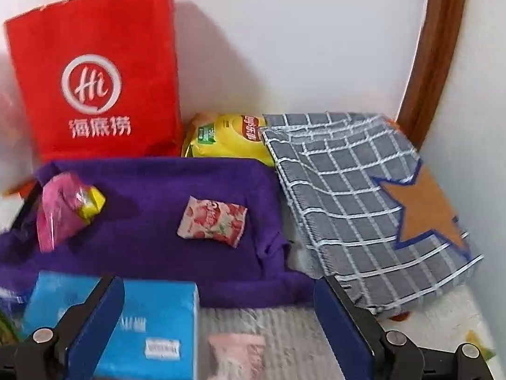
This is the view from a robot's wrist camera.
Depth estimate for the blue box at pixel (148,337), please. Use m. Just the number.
0.197

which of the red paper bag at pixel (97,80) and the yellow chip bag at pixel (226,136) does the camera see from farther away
yellow chip bag

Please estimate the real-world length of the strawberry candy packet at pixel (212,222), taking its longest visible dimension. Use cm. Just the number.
7.7

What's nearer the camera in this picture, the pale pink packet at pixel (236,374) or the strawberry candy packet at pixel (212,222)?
pale pink packet

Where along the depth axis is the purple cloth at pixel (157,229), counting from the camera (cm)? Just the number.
34.8

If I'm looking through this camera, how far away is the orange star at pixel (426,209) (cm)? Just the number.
34.0

